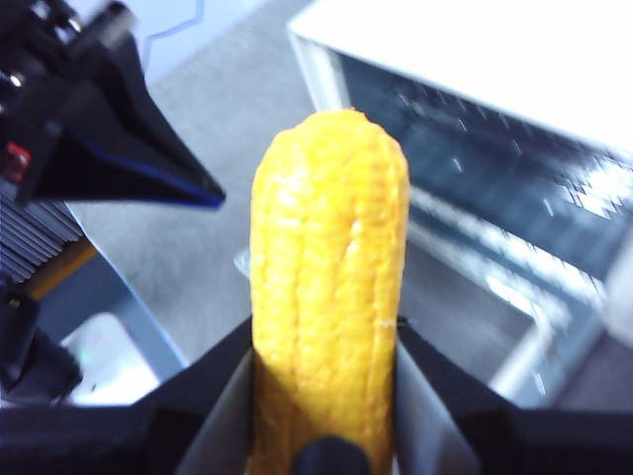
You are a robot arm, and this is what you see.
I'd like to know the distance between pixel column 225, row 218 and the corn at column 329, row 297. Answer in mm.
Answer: Roughly 469 mm.
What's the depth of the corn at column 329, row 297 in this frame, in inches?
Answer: Estimated at 3.9 in.
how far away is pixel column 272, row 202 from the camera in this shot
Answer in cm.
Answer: 10.0 cm from the camera.
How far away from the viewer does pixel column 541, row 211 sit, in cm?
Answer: About 44.4 cm.
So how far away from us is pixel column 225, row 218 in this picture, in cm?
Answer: About 55.1 cm.
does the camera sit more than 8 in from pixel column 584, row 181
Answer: Yes
